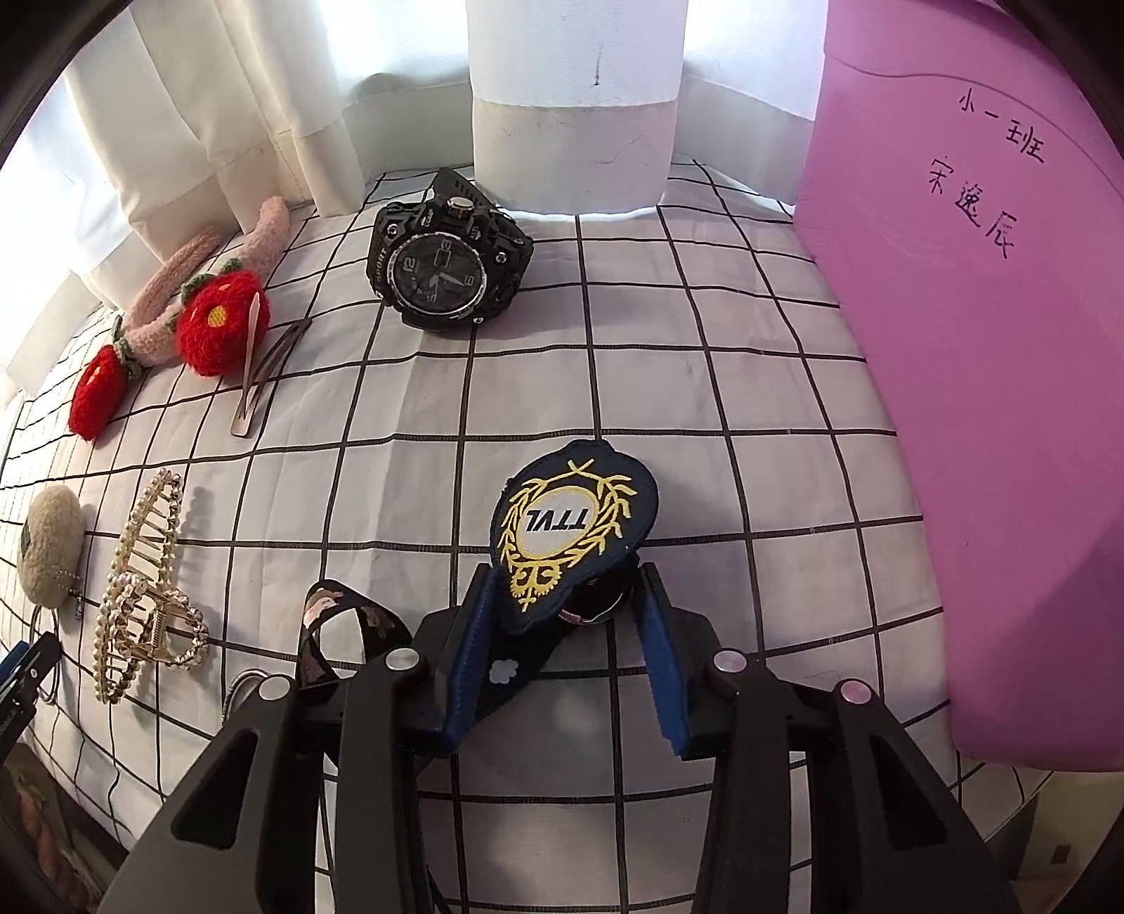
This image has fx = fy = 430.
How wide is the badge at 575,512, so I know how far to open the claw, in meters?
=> 0.047 m.
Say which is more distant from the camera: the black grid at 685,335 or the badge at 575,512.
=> The black grid.
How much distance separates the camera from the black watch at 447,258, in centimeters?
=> 14.1 cm.
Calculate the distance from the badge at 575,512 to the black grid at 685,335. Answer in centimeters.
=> 10.2 cm.
